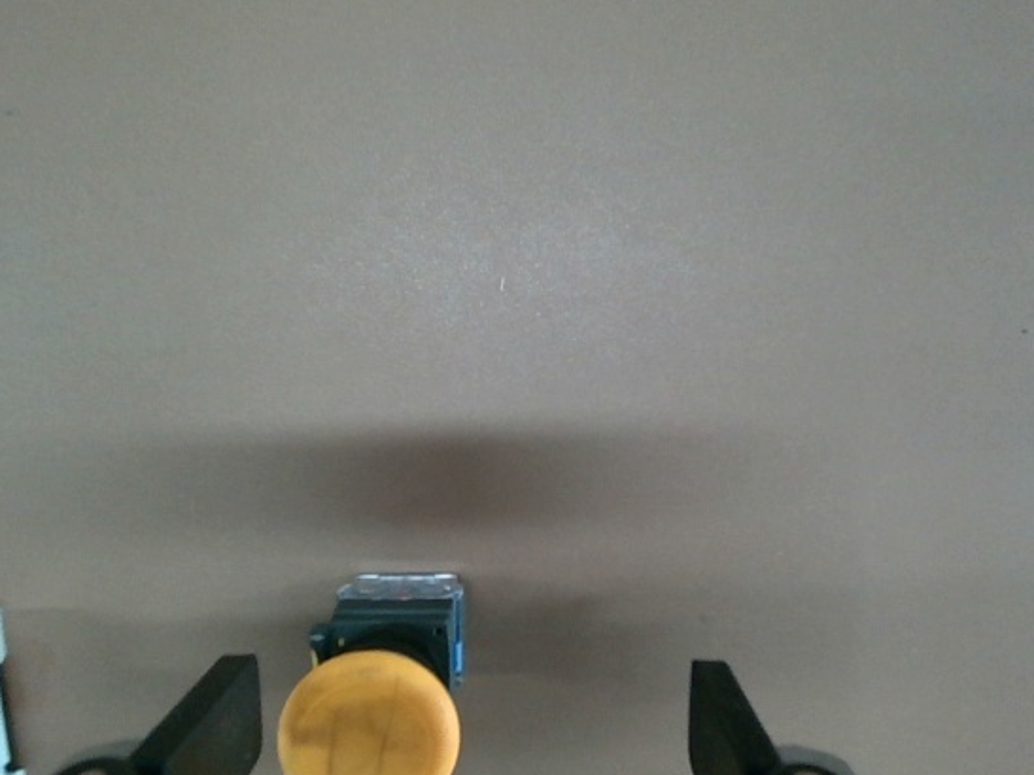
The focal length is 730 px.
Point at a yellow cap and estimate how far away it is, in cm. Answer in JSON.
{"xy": [367, 730], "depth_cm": 15.4}
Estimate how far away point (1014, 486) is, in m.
0.24
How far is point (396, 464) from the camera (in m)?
0.23
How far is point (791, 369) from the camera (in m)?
0.23
